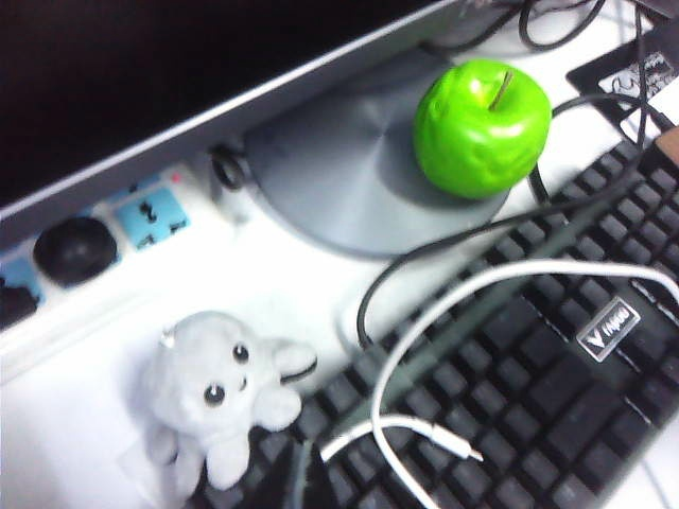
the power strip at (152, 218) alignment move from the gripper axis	10.7cm to the left and 3.9cm down.
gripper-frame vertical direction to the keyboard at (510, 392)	Down.
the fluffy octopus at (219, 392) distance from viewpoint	20.9cm.
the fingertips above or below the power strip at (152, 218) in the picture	Below.
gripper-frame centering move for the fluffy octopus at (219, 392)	4.8cm to the left and 7.4cm down.
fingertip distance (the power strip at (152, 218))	22.4cm.
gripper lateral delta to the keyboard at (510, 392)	9.1cm to the right.
